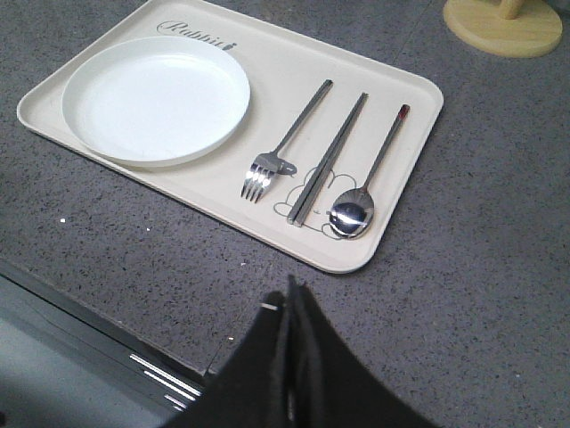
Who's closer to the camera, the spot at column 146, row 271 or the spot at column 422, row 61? The spot at column 146, row 271
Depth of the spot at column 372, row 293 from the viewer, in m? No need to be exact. Roughly 0.35 m
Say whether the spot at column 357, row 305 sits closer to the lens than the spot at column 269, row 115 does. Yes
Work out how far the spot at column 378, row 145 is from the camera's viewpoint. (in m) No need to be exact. Roughly 0.44 m
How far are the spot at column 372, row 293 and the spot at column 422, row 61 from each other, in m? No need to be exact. Roughly 0.31 m
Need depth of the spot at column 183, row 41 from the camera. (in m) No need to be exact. Roughly 0.49 m
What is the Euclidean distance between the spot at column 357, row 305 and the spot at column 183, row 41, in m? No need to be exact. Roughly 0.34 m
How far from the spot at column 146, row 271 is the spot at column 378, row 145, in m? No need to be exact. Roughly 0.25 m
